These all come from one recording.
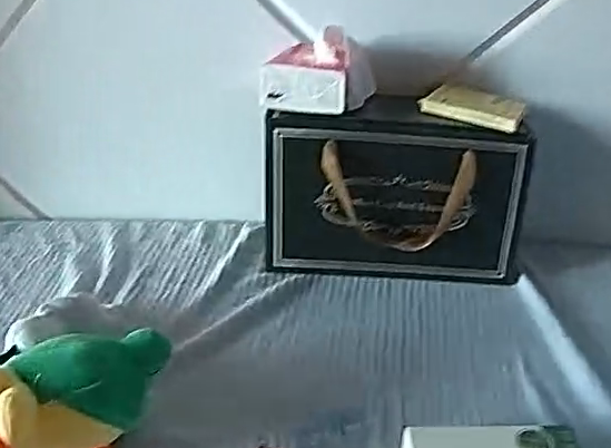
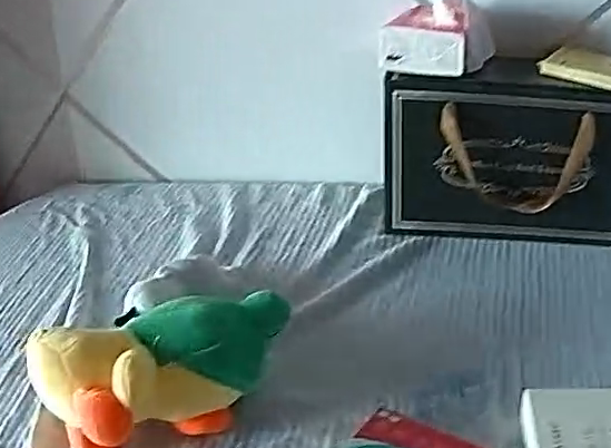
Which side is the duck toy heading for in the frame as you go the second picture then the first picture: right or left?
Left.
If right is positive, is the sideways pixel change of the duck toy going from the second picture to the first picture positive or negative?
Negative.
